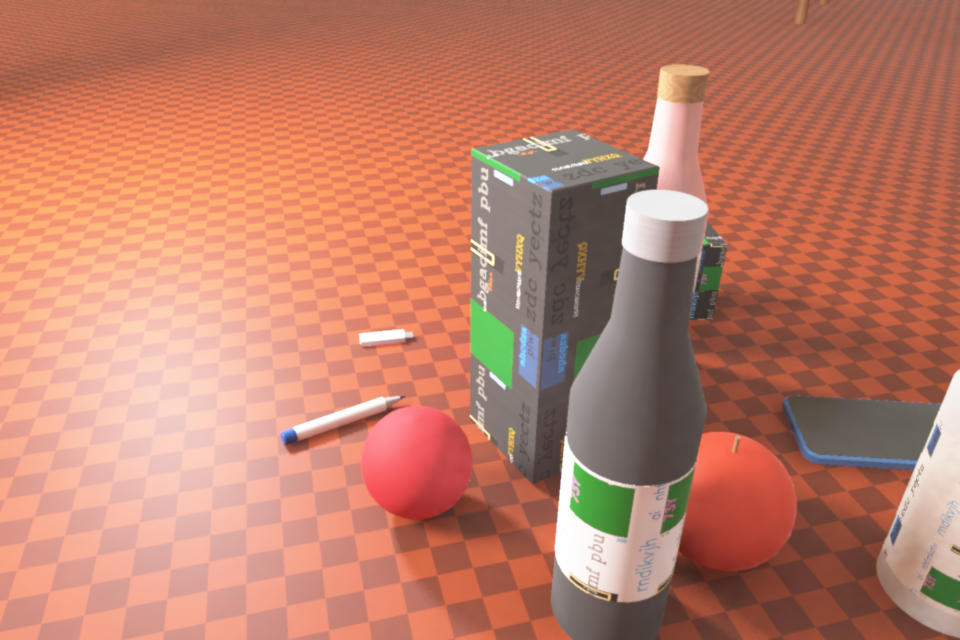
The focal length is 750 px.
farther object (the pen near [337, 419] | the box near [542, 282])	The pen.
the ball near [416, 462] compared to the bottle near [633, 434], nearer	The bottle.
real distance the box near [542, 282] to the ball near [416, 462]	12.2 centimetres.
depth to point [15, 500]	46.5 centimetres.
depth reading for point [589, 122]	116.2 centimetres.
